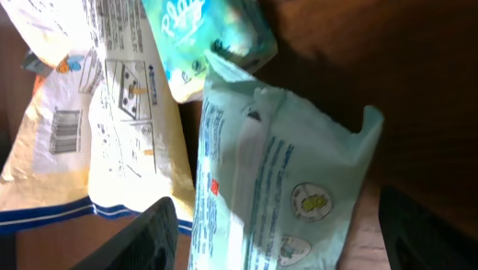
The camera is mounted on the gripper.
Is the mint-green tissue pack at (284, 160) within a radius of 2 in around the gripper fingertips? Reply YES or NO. YES.
